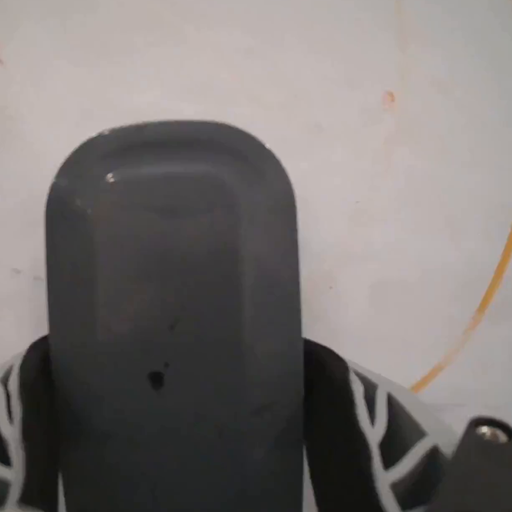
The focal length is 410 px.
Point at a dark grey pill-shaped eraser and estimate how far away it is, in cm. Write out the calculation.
Position in the image: (171, 218)
Endpoints: (52, 373), (302, 363)
Size in the image = sqrt((302 - 52)^2 + (373 - 363)^2) = 250 px
True size: about 5.8 cm
Depth = focal length * true size / size in the image = 410 * 5.8 / 250 = 9.5 cm
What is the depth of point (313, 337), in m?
0.111
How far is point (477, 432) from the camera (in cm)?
6.8
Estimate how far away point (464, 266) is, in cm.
10.8
